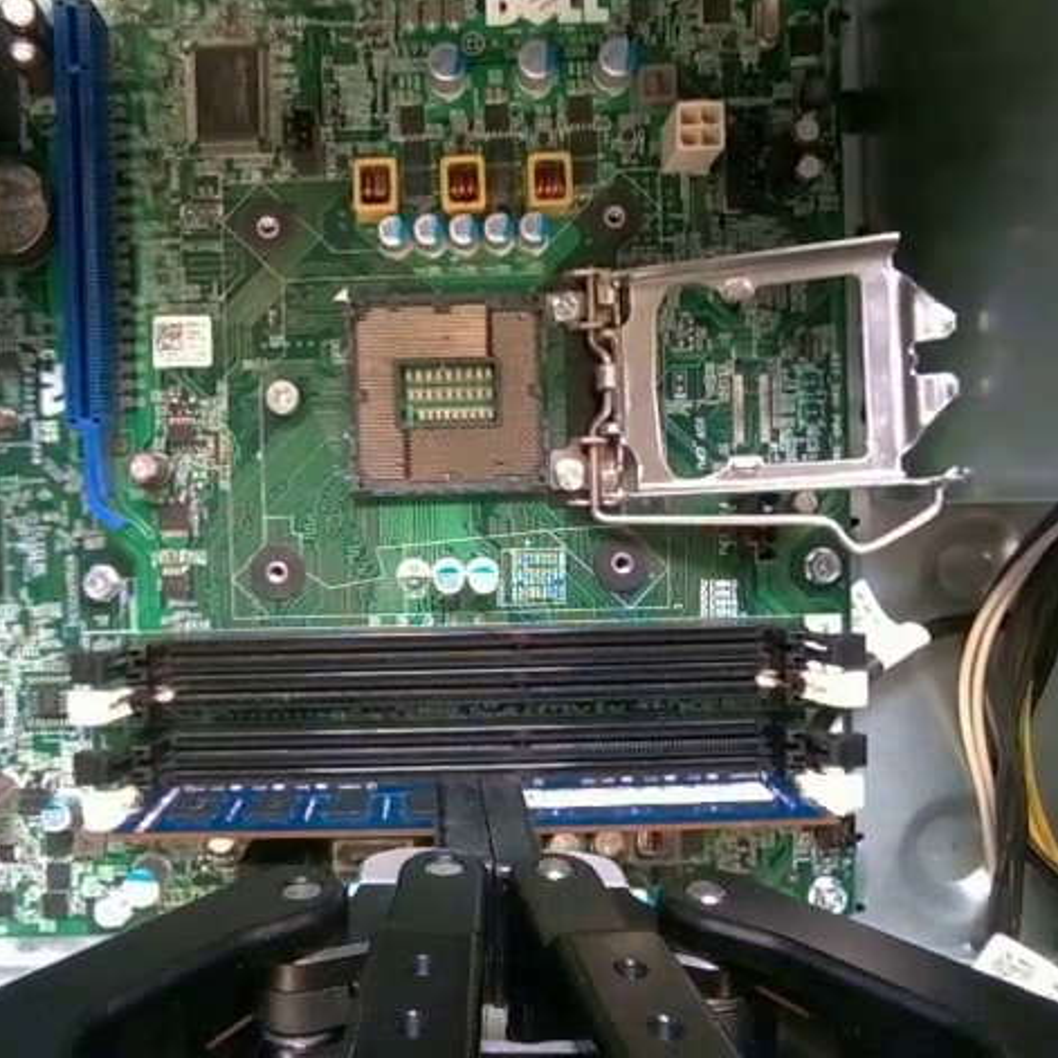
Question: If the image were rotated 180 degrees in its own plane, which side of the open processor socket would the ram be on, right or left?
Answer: right

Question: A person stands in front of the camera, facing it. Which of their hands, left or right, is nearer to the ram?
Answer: right

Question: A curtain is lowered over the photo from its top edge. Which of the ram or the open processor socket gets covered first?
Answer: the open processor socket

